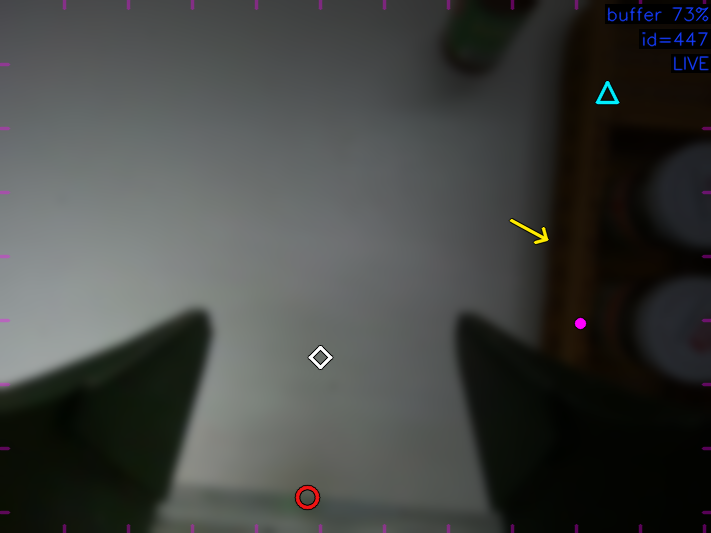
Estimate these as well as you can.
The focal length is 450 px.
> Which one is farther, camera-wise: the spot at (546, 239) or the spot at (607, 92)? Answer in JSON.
{"answer": "spot at (546, 239)"}
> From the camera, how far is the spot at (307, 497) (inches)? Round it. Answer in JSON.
{"answer_in": 14}
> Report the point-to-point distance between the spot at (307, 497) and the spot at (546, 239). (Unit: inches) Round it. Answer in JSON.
{"answer_in": 11}
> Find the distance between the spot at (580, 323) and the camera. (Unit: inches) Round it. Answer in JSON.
{"answer_in": 12}
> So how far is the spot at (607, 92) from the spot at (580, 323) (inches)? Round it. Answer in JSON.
{"answer_in": 6}
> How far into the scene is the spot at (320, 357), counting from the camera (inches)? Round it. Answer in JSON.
{"answer_in": 14}
